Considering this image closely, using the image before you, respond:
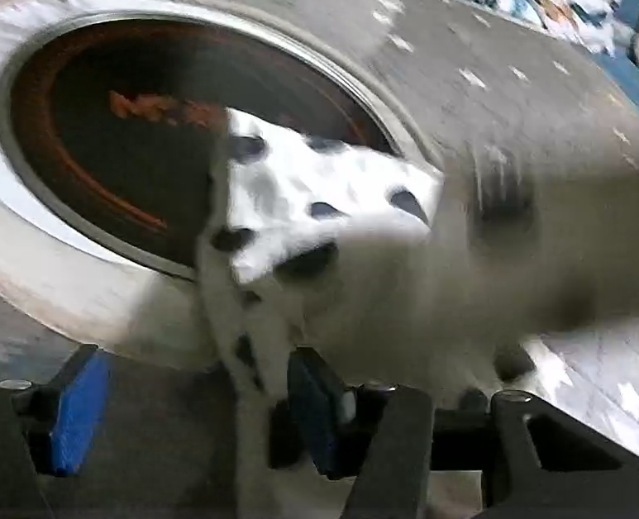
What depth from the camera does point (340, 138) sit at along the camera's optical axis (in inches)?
14.27

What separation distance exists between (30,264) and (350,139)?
0.709ft

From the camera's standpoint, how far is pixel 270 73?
383 millimetres

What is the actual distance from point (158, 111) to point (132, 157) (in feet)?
0.148

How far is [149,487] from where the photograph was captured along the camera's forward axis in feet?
0.569

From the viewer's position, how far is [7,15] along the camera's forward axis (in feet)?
1.031

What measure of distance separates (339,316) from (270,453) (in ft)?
0.172

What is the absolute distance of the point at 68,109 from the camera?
28.1cm

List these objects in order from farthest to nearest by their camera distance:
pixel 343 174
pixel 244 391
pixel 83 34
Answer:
1. pixel 83 34
2. pixel 343 174
3. pixel 244 391

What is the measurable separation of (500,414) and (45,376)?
146mm

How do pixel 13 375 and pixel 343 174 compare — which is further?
pixel 343 174

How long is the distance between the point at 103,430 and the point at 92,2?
300mm

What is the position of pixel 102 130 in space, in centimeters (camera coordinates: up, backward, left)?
(6.3, -28.1, 10.4)

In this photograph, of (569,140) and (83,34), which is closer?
(83,34)

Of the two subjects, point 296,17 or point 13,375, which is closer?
point 13,375

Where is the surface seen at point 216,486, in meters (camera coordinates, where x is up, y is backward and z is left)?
(-0.072, -0.183, 0.030)

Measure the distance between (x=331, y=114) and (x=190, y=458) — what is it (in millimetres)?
250

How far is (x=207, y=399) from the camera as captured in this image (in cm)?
20.4

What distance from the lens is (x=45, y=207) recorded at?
0.232 metres

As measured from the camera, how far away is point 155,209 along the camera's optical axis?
0.258m

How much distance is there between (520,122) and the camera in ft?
1.608

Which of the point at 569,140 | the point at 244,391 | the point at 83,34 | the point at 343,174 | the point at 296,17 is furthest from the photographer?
the point at 569,140

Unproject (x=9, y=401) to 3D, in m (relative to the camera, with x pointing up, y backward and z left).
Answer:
(-0.024, -0.089, 0.049)
